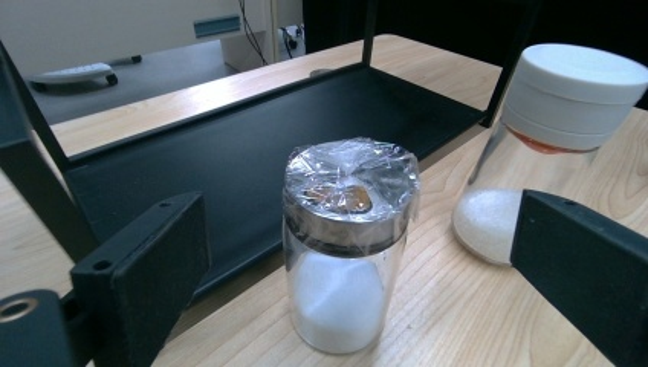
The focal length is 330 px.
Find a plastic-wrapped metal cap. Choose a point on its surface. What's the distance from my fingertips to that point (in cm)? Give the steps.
Where the fingertips would meet: pixel (352, 206), depth ≈ 11.4 cm
Plastic-wrapped metal cap: pixel (352, 178), depth ≈ 14.0 cm
Ahead = object depth - fingertip depth = 14.0 - 11.4 = 2.6 cm
Right of the fingertips ≈ 0.2 cm
Down from the fingertips ≈ -1.0 cm
Straight-line distance = sqrt(ahead^2 + right^2 + down^2) = sqrt(2.6^2 + 0.2^2 + (-1.0)^2) = 2.8 cm
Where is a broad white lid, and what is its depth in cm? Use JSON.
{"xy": [576, 87], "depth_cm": 15.6}
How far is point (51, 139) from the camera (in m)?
0.268
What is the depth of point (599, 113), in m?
0.160
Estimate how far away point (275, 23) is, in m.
1.715
